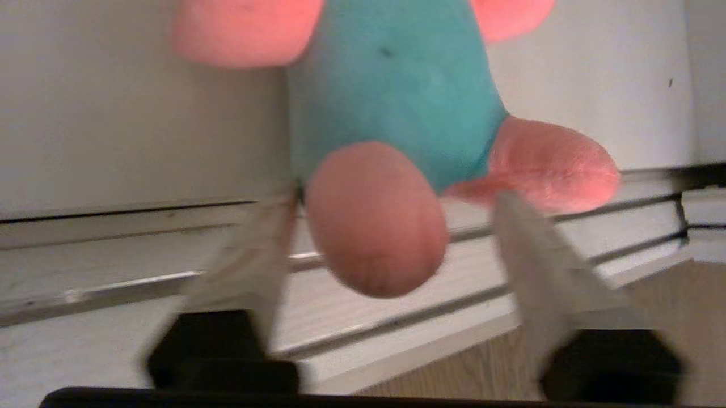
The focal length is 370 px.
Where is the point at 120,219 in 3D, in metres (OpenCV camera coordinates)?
(-0.113, 0.005, 0.170)

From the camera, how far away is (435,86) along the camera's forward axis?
6.11 inches

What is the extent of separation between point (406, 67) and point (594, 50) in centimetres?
28.8

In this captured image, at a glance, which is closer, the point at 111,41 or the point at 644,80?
the point at 111,41

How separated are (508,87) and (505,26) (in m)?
0.129

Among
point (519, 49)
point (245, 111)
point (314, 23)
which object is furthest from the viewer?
point (519, 49)

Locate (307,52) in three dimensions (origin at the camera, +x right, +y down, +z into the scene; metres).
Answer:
(-0.024, -0.065, 0.153)

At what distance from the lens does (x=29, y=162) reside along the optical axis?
0.151 m

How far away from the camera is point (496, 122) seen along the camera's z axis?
16.8cm

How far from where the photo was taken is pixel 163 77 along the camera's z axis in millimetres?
177

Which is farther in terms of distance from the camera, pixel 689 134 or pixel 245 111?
pixel 689 134

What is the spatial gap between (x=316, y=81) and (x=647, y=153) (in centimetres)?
38.2

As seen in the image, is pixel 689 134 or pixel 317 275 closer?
pixel 317 275

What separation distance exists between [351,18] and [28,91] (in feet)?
0.450

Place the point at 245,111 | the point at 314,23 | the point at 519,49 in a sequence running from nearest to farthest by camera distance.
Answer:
the point at 314,23 < the point at 245,111 < the point at 519,49

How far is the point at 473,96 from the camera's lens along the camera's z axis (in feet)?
0.533

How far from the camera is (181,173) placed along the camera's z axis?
0.590 ft

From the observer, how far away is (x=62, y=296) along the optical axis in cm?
15.8

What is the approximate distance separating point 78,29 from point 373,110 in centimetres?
13.6

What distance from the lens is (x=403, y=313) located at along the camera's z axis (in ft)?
0.749

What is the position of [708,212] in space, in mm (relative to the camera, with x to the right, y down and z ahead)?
(366, 5, 387)

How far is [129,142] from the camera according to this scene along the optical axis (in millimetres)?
169
